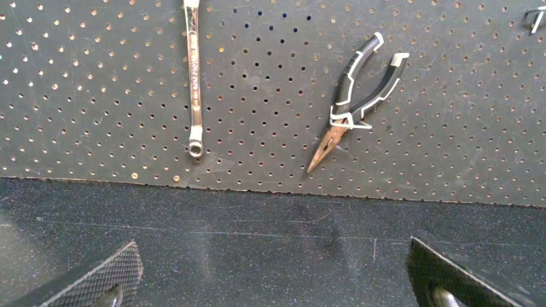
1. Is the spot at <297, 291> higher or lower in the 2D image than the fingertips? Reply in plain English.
The spot at <297, 291> is lower in the 2D image.
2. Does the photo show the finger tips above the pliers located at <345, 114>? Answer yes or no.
No.
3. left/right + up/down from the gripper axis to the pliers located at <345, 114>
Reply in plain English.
You'd move 7.4 centimetres to the right and 2.5 centimetres down.
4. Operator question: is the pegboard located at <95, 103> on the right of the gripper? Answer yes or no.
no
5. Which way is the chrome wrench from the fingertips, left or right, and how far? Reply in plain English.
I'd say 9.4 centimetres to the left.
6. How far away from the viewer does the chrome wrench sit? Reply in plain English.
Depth: 32.0 centimetres.
